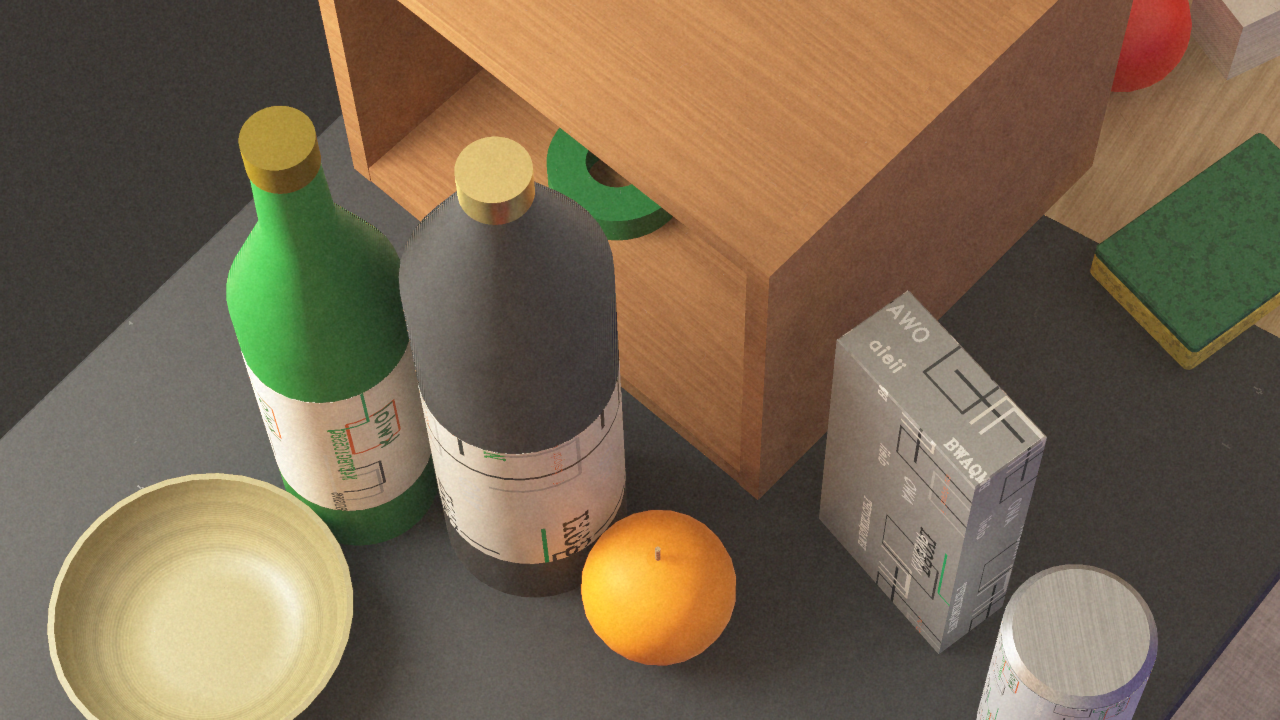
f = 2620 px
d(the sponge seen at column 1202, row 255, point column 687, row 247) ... 25.7 cm
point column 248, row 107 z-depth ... 172.8 cm
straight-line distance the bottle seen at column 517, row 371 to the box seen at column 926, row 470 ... 18.5 cm
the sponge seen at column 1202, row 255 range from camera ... 130.5 cm
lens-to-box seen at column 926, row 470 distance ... 110.8 cm
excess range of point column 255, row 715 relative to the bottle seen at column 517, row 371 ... 16.5 cm
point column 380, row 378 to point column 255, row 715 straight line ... 18.8 cm
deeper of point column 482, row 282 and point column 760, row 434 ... point column 760, row 434
